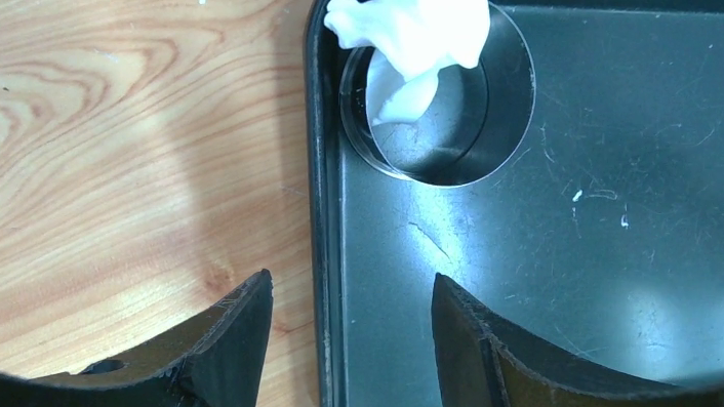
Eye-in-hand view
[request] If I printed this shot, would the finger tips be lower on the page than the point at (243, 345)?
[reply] No.
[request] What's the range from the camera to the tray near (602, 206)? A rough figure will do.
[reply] About 23 centimetres from the camera.
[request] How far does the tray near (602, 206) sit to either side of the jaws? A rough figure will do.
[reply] About 13 centimetres to the right.
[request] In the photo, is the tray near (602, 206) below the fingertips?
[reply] No.
